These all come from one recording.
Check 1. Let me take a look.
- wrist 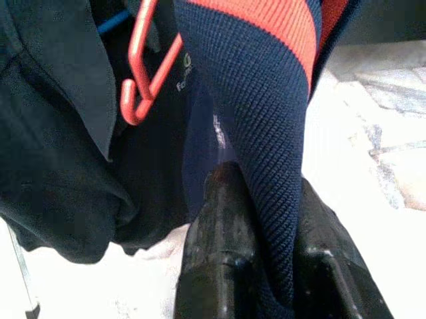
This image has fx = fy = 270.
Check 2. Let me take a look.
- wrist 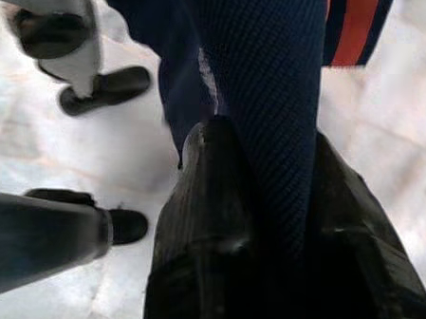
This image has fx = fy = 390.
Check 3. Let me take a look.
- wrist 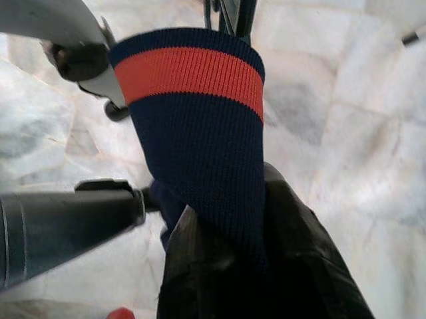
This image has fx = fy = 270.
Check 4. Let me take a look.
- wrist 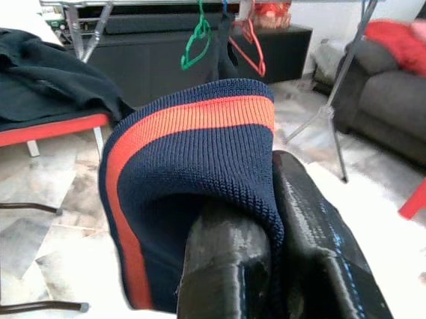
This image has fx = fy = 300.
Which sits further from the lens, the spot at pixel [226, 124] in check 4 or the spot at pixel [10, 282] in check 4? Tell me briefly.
The spot at pixel [10, 282] in check 4, I'd say.
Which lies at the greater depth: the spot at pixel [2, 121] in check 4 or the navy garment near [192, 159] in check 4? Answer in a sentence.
The spot at pixel [2, 121] in check 4 is further away.
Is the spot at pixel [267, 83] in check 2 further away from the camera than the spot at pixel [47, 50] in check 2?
nope
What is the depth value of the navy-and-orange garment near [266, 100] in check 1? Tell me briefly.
58 millimetres, roughly.
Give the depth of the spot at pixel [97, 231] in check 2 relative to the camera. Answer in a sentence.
The spot at pixel [97, 231] in check 2 sits about 419 millimetres away.
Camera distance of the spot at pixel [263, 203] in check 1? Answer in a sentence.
It's roughly 61 millimetres from the lens.
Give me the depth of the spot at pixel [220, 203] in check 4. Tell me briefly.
63 millimetres or so.
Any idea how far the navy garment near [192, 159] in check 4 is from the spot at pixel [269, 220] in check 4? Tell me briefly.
Best guess: 21 millimetres.
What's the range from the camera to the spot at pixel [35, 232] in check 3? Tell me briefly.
About 229 millimetres.
